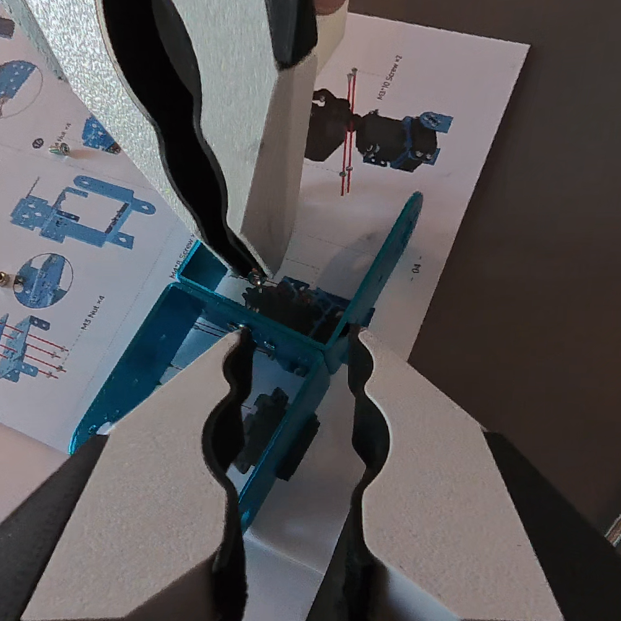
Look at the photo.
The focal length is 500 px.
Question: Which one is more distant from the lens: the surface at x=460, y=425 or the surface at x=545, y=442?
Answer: the surface at x=545, y=442

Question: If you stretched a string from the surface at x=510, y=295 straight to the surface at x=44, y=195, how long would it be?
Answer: 7.4 inches

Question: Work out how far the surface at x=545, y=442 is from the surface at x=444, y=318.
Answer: 2.0 inches

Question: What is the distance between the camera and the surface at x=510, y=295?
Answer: 6.7 inches

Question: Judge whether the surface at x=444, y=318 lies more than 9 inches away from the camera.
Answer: no

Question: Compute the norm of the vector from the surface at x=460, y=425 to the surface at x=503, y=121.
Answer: 5.7 inches

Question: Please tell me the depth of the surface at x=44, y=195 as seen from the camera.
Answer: 8.4 inches

